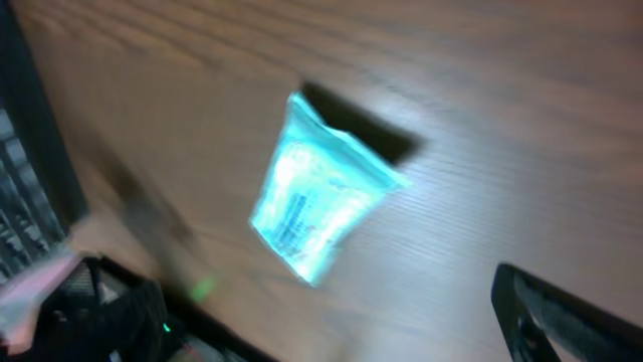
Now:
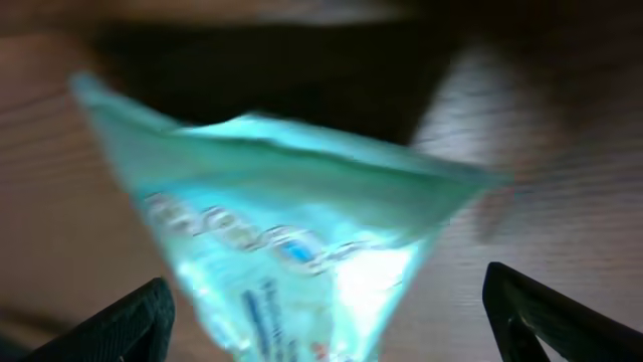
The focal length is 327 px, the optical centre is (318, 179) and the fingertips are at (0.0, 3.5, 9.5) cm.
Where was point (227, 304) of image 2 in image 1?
[283, 199]
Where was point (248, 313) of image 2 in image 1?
[288, 205]
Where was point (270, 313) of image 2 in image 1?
[298, 206]
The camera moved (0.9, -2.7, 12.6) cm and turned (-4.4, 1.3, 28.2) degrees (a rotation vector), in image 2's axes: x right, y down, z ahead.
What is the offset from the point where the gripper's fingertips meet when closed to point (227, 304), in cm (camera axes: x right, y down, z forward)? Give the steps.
In image 1: (283, 199)
Lens distortion: small
With the camera's turn undone = (283, 199) rotated by (4.4, -1.3, -28.2) degrees = (283, 191)
Parallax in y = 191 − 304 = -113 px
Pixels from centre = 191 − 179 = 12 px
Depth = (focal length × move down − pixels from centre × move ahead) / parallax = (327 × (-2.7) − 12 × 12.6) / (-113) = (-882.9 − 151.2) / (-113) = -1034.1 / (-113) = 9.2 cm
Right of the camera = (x − centre x) × depth / focal length = (227 − 318) × 9.2 / 327 = -2.6 cm
Down from the camera = (y − centre y) × depth / focal length = (304 − 179) × 9.2 / 327 = 3.5 cm
From the fingertips = (right, down, depth) − fingertips = (-2.6, 3.5, 9.2) − (0.0, 3.5, 9.5) = (-2.6, 0.0, -0.3) cm
If I closed now, would that point be between the fingertips? maybe
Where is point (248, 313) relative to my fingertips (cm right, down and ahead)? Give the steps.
In image 1: (288, 205)
Lens distortion: small
With the camera's turn undone = (288, 205) rotated by (4.4, -1.3, -28.2) degrees = (291, 194)
Parallax in y = 194 − 313 = -119 px
Pixels from centre = 194 − 179 = 15 px
Depth = (focal length × move down − pixels from centre × move ahead) / parallax = (327 × (-2.7) − 15 × 12.6) / (-119) = (-882.9 − 189) / (-119) = -1071.9 / (-119) = 9.0 cm
Right of the camera = (x − centre x) × depth / focal length = (248 − 318) × 9.0 / 327 = -1.9 cm
Down from the camera = (y − centre y) × depth / focal length = (313 − 179) × 9.0 / 327 = 3.7 cm
From the fingertips = (right, down, depth) − fingertips = (-1.9, 3.7, 9.0) − (0.0, 3.5, 9.5) = (-1.9, 0.2, -0.5) cm
If I closed now, would that point be between the fingertips? yes
